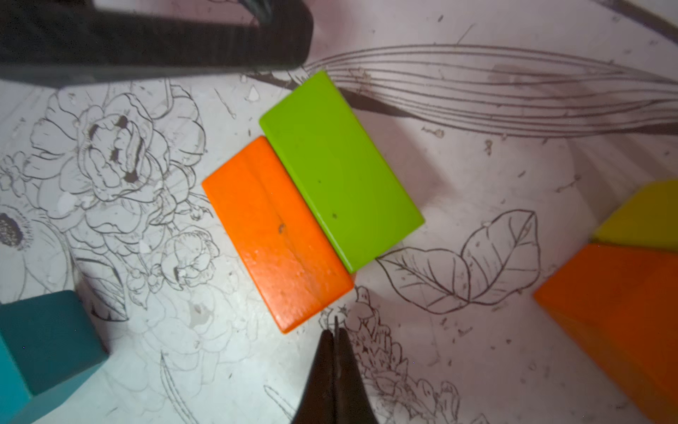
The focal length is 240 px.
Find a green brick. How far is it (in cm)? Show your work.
Position in the image: (363, 208)
Edges: (287, 96), (388, 248)
Size in the image = sqrt((388 - 287)^2 + (248 - 96)^2) = 182 px
True size ≈ 6.0 cm
Distance from the camera = focal length * true size / size in the image = 240 * 6.0 / 182 = 7.9 cm
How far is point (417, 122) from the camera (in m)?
0.11
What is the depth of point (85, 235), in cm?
12.9
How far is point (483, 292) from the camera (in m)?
0.10
